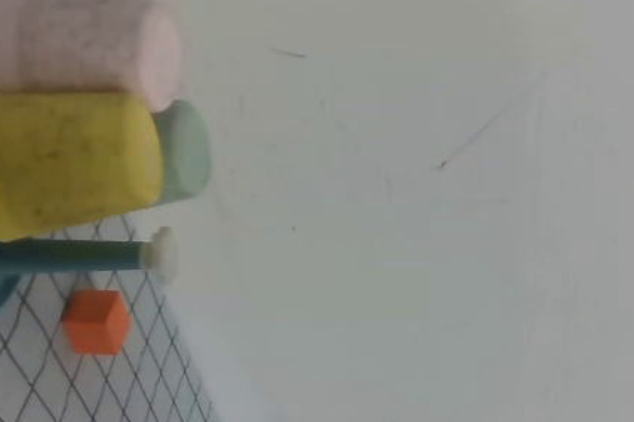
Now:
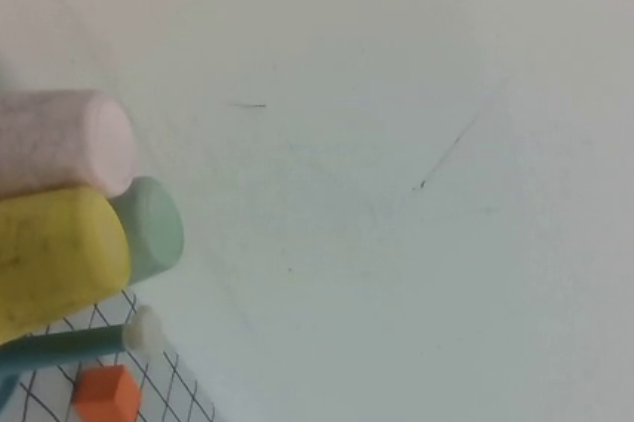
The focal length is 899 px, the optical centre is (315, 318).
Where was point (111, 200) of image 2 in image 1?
[153, 115]
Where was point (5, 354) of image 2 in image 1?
[14, 253]
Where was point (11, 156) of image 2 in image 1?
[60, 51]
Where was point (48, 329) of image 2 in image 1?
[50, 241]
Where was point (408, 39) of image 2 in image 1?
[460, 15]
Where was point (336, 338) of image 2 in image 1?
[326, 305]
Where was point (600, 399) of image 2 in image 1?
[570, 407]
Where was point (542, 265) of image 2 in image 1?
[543, 265]
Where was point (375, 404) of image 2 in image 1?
[350, 378]
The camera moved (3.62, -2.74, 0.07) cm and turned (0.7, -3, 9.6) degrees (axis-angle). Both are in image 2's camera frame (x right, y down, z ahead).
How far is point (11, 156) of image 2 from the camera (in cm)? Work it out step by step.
Same point in image 1: (60, 51)
Lens distortion: small
With the camera's turn undone = (60, 51) rotated by (-0.7, 3, -9.6) degrees = (72, 108)
Disparity in x = 72 - 11 = 61 px
Pixels from centre = 72 - 315 = -243 px
Depth = (focal length · move right - pixels from centre · move ahead) / disparity = (899 · 3.62 - (-243) · 0.07) / 61 = (3254.38 - (-17.01)) / 61 = 3271.39 / 61 = 53.6 cm
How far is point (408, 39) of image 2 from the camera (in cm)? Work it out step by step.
Same point in image 1: (460, 15)
Lens distortion: small
With the camera's turn undone = (460, 15) rotated by (-0.7, 3, -9.6) degrees = (456, 1)
Disparity in x = 456 - 408 = 48 px
Pixels from centre = 456 - 315 = 141 px
Depth = (focal length · move right - pixels from centre · move ahead) / disparity = (899 · 3.62 - 141 · 0.07) / 48 = (3254.38 - 9.87) / 48 = 3244.51 / 48 = 67.6 cm
